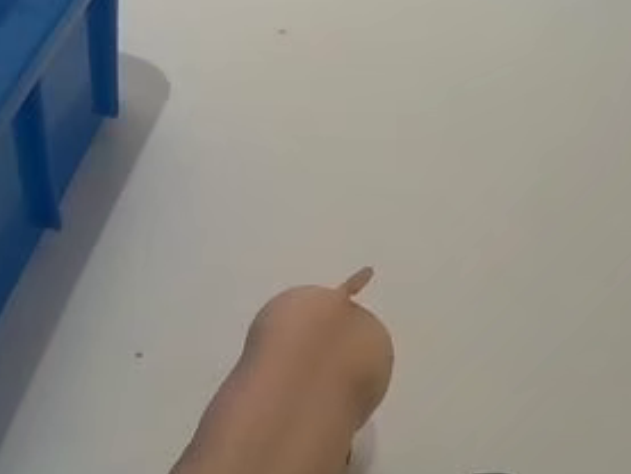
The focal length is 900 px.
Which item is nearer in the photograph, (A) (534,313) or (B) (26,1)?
(B) (26,1)

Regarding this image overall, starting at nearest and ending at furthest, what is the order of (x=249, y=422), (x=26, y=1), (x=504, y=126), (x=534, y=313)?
(x=249, y=422) < (x=26, y=1) < (x=534, y=313) < (x=504, y=126)

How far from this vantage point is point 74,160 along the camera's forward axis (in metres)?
0.248

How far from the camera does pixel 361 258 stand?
0.247m

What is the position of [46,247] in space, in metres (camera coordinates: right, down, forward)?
(-0.071, 0.003, 0.232)

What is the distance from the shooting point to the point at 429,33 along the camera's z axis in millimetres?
320

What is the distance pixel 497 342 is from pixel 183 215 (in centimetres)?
9.1

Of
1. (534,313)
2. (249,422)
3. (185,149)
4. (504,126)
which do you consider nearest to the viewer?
(249,422)

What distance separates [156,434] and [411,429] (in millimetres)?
60

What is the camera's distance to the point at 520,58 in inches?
12.50

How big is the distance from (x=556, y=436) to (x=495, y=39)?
0.157 m

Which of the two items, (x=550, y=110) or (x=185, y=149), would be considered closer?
(x=185, y=149)

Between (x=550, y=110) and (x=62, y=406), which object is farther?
(x=550, y=110)

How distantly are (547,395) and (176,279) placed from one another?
99 millimetres

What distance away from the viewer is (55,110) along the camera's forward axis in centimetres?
22.2

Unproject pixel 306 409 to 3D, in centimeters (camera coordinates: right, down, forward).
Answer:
(-0.2, 3.1, 16.1)

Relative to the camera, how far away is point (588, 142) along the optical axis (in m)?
0.293

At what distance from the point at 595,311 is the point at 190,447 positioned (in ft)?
0.437

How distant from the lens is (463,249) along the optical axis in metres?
0.255

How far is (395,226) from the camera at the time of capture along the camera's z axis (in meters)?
0.257

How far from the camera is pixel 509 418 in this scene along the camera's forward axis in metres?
0.220

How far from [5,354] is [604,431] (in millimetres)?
147

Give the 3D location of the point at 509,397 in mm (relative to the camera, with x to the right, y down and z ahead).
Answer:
(48, 40, 224)
